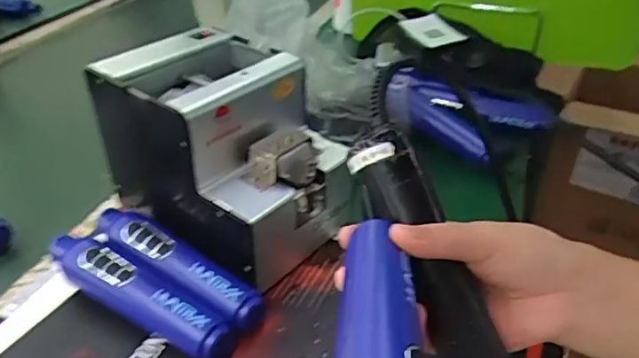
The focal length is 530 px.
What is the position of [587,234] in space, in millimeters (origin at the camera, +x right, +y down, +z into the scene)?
(620, 128, 1229)

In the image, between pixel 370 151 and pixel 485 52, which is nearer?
pixel 370 151

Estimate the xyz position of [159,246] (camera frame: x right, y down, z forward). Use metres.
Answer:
(-0.124, 0.052, 0.411)

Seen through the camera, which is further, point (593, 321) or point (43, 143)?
point (43, 143)

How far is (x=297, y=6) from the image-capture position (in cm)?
50.4

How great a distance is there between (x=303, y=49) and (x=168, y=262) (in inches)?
10.37

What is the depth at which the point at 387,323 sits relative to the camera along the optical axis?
0.756 ft

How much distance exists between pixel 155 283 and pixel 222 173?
0.094m

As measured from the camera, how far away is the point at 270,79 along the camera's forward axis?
38.2 centimetres

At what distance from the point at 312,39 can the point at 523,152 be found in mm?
249

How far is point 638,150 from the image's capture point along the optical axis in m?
1.015

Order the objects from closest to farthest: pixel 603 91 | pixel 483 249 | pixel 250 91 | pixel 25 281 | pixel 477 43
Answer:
pixel 483 249
pixel 250 91
pixel 25 281
pixel 477 43
pixel 603 91

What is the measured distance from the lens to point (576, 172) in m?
1.042

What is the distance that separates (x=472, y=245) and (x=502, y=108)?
0.333m

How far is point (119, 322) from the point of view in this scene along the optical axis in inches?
15.44

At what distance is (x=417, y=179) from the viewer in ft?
0.971

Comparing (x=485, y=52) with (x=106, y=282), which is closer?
(x=106, y=282)

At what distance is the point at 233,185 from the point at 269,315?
10.0 centimetres

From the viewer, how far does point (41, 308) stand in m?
0.399

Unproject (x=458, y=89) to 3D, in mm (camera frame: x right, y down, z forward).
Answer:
(156, -101, 599)

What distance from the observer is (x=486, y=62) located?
0.623m

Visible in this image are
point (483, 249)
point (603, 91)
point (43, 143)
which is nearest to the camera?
point (483, 249)

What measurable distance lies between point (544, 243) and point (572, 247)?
0.068 feet
